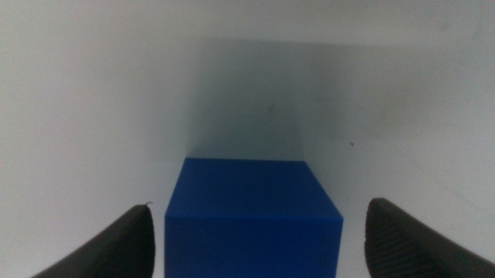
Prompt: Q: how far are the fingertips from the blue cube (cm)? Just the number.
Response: 1.5

